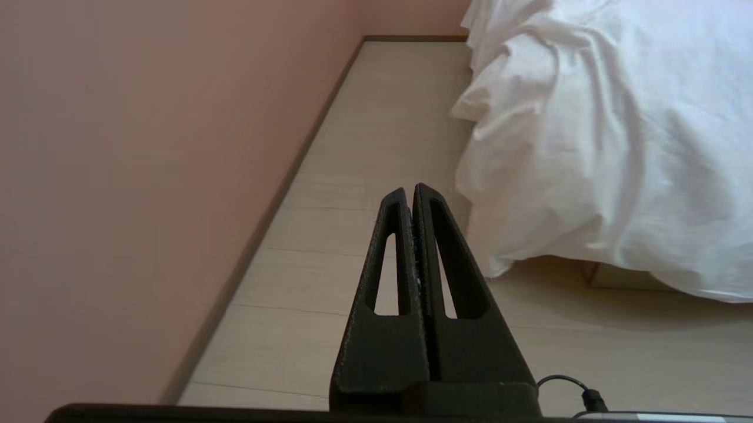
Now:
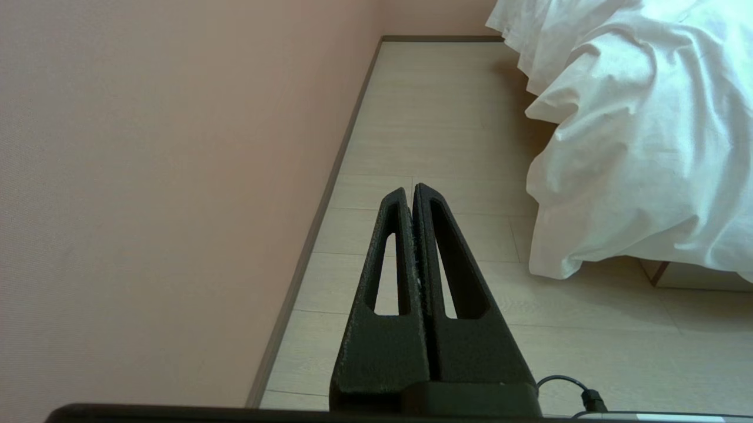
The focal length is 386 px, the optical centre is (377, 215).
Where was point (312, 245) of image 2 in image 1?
[259, 242]
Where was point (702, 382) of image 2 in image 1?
[618, 379]
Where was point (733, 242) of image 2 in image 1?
[638, 242]
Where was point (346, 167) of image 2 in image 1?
[306, 165]
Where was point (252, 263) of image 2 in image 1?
[172, 257]
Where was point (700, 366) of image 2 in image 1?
[619, 364]
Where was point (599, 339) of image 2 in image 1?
[525, 337]
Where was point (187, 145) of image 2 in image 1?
[77, 142]
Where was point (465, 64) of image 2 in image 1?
[442, 64]
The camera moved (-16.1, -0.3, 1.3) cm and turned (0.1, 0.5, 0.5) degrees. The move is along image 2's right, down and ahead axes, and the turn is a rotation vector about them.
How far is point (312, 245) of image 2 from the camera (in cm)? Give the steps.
Match in image 1: (259, 242)
Lens distortion: small
With the camera's turn undone = (259, 242) rotated by (-0.1, -0.5, -0.5) degrees = (256, 244)
Shift in x = 256 - 312 = -56 px
Pixels from centre = 256 - 377 = -121 px
Depth = (focal length × move right - pixels from centre × move ahead) / shift = (386 × (-16.1) - (-121) × 1.3) / (-56) = (-6214.6 - (-157.3)) / (-56) = -6057.3 / (-56) = 108.2 cm
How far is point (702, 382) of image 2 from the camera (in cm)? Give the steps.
Match in image 1: (618, 379)
Lens distortion: small
With the camera's turn undone = (618, 379) rotated by (-0.1, -0.5, -0.5) degrees = (615, 377)
Shift in x = 615 - 702 = -87 px
Pixels from centre = 615 - 377 = 238 px
Depth = (focal length × move right - pixels from centre × move ahead) / shift = (386 × (-16.1) - 238 × 1.3) / (-87) = (-6214.6 - 309.4) / (-87) = -6524 / (-87) = 75.0 cm
